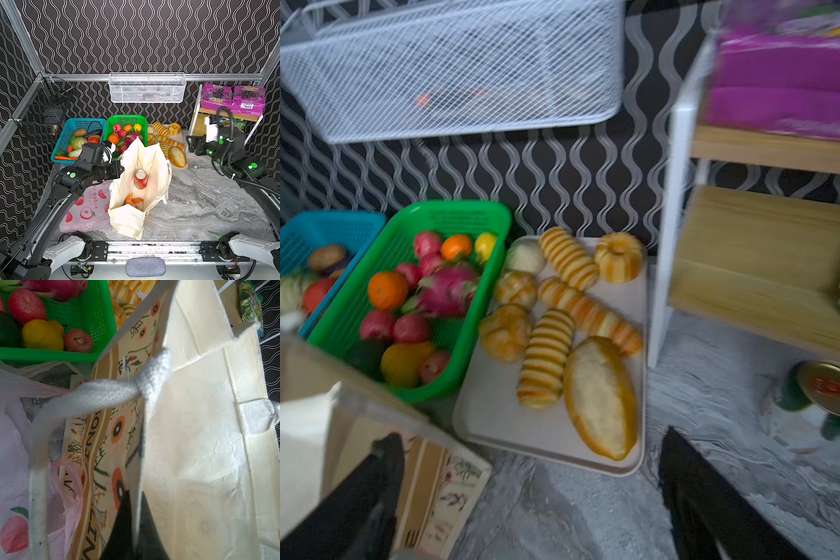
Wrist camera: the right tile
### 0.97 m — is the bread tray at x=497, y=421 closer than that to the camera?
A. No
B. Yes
B

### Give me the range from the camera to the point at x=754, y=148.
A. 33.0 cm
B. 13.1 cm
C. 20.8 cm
C

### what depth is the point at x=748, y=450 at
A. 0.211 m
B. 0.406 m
B

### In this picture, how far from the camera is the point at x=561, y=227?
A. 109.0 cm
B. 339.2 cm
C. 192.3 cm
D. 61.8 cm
D

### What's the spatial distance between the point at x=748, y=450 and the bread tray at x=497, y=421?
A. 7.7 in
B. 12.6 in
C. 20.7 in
B

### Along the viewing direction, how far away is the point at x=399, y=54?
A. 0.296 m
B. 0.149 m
A

